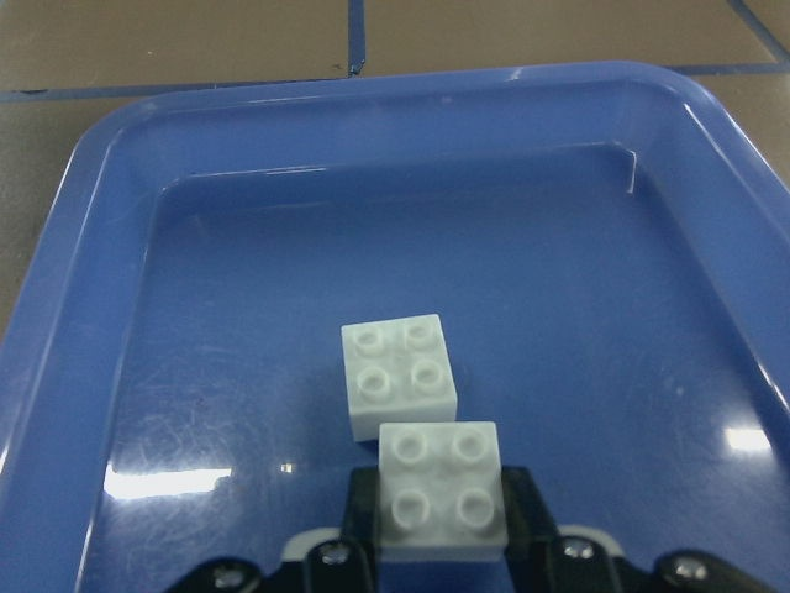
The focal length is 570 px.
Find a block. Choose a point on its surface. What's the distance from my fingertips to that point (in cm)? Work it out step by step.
Where the fingertips would meet: pixel (439, 503), depth ~ 16.0 cm
Block: pixel (399, 376), depth ~ 17.5 cm
Ahead = object depth - fingertip depth = 17.5 - 16.0 = 1.5 cm
Right of the fingertips ~ -1.1 cm
Down from the fingertips ~ -3.3 cm
Distance = sqrt(ahead**2 + right**2 + down**2) = sqrt(1.5**2 + (-1.1)**2 + (-3.3)**2) = 3.8 cm
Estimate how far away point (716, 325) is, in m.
0.206
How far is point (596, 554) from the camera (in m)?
0.110
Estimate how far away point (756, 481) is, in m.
0.172
